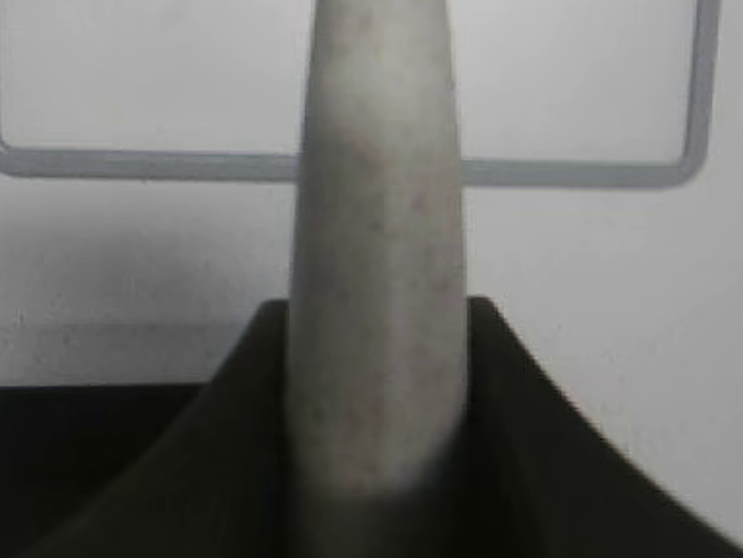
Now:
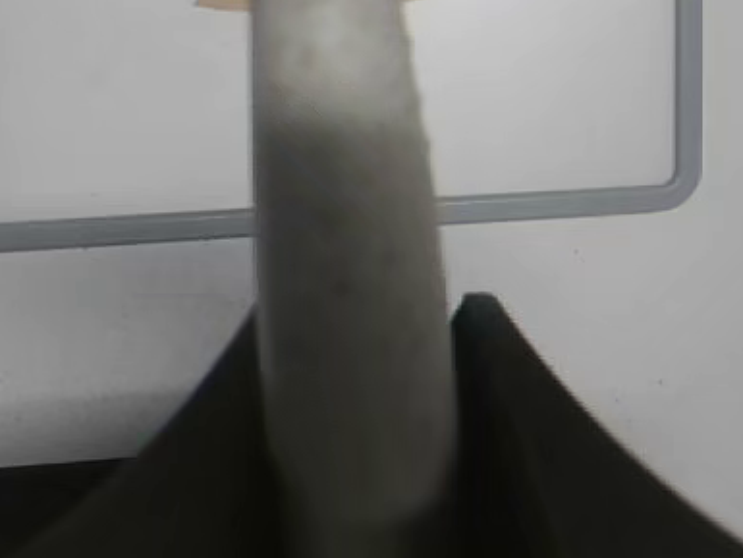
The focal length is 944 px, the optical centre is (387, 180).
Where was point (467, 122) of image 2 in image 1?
[508, 89]
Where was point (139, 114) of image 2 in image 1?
[208, 59]
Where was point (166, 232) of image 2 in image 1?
[223, 171]
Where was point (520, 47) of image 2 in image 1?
[560, 23]
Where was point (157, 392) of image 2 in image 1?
[199, 322]
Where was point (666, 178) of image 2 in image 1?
[675, 158]
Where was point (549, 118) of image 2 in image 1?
[581, 91]
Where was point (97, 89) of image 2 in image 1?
[170, 32]
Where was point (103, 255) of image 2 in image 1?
[159, 190]
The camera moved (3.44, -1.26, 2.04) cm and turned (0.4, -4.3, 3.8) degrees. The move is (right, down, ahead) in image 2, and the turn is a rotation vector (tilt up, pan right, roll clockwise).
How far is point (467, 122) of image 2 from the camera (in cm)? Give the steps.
Match in image 1: (508, 89)
Lens distortion: small
Without the rotation = (508, 89) rotated by (-0.4, 4.3, -3.8) degrees = (574, 84)
Parallax in x = 574 − 467 = 107 px
Pixels from centre = 574 − 387 = 187 px
Depth = (focal length × move right − pixels from centre × move ahead) / parallax = (944 × 3.44 − 187 × 2.04) / 107 = (3247.36 − 381.48) / 107 = 2865.88 / 107 = 26.8 cm
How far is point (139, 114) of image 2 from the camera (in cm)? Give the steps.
Match in image 1: (208, 59)
Lens distortion: small
Without the rotation = (208, 59) rotated by (-0.4, 4.3, -3.8) degrees = (273, 77)
Parallax in x = 273 − 139 = 134 px
Pixels from centre = 273 − 387 = -114 px
Depth = (focal length × move right − pixels from centre × move ahead) / parallax = (944 × 3.44 − (-114) × 2.04) / 134 = (3247.36 − (-232.56)) / 134 = 3479.92 / 134 = 26.0 cm
